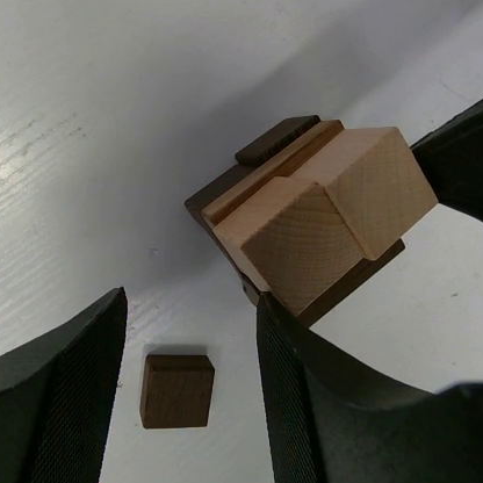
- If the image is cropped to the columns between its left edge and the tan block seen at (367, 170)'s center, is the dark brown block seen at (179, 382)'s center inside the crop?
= yes
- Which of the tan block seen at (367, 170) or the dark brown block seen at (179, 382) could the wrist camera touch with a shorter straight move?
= the tan block
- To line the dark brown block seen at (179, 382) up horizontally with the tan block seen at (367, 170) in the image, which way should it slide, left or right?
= right
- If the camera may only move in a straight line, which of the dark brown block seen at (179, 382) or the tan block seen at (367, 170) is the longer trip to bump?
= the dark brown block
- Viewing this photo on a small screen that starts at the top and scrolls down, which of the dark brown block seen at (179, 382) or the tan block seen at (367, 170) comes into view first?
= the tan block
